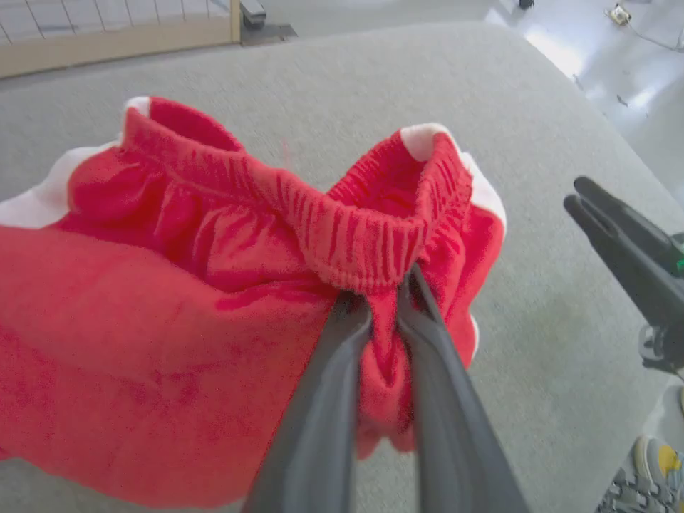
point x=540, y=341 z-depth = 11 inches
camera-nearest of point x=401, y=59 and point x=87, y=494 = point x=87, y=494
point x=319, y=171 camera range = 10 inches
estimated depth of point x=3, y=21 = 23 inches
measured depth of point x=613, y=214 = 9 inches
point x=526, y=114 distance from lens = 15 inches
